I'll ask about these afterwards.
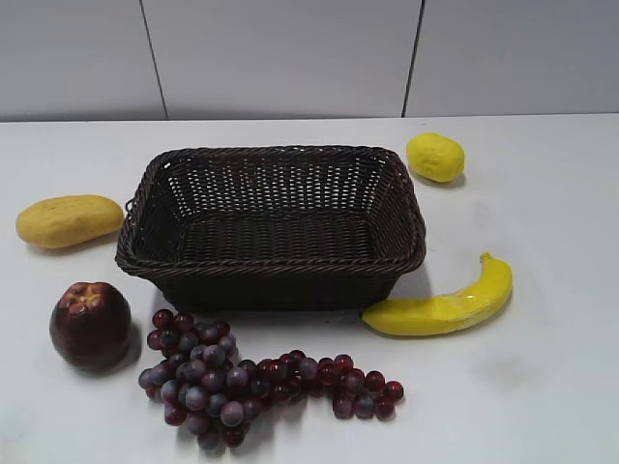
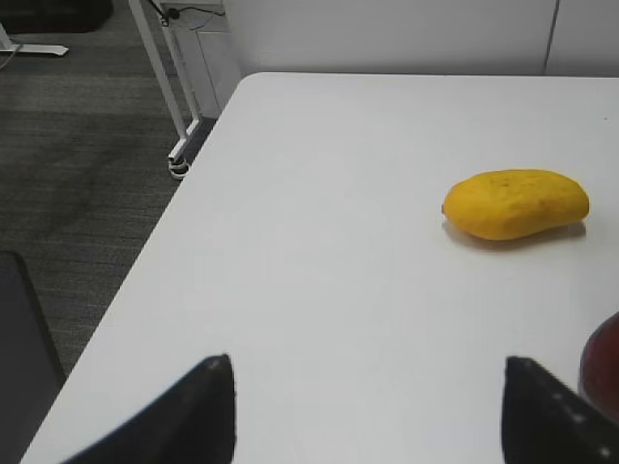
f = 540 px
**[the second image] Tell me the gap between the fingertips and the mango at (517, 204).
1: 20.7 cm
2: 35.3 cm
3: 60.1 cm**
2

